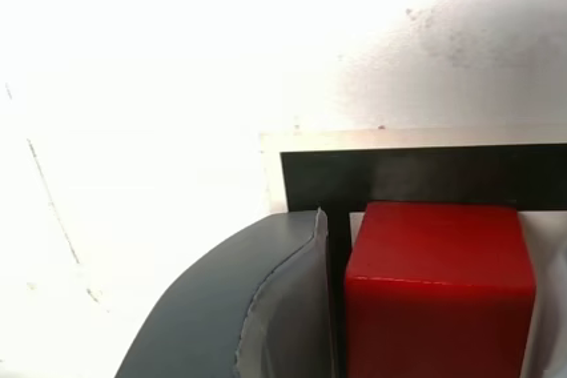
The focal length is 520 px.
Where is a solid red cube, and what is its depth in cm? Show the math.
Position in the image: (438, 273)
Edges: (347, 307), (532, 313)
Apparent size = √((532 − 347)² + (313 − 307)²) = 185 px
Physical size ≈ 3.9 cm
Depth = focal length × physical size / apparent size = 520 × 3.9 / 185 = 11.0 cm
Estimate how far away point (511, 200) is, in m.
0.137
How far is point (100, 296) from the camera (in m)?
0.183
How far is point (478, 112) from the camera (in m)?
0.127
